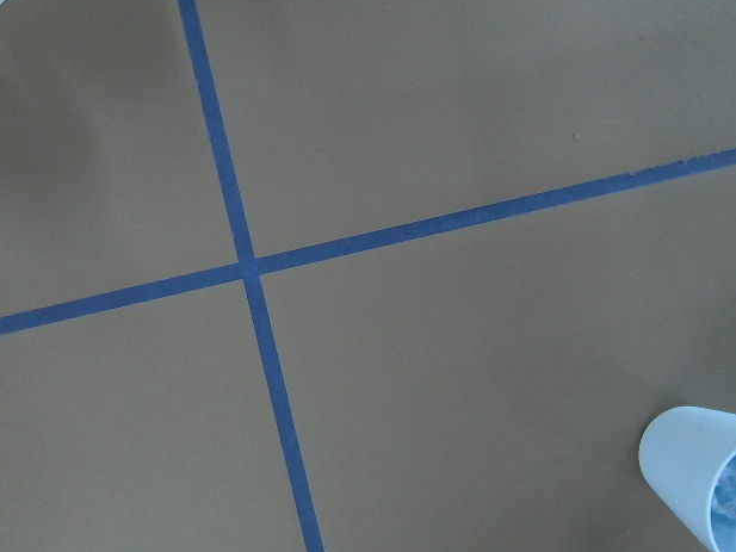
The range from the camera to pixel (x=53, y=469) is 32.7 cm.
From where the picture was taken, pixel (x=119, y=281) is about 32.6 cm away.
The camera sees pixel (x=248, y=161) at a depth of 32.7 cm.
Measured from the camera, pixel (x=50, y=414) is 32.6 cm away.
From the look of it, pixel (x=206, y=167) is 32.7 cm from the camera.
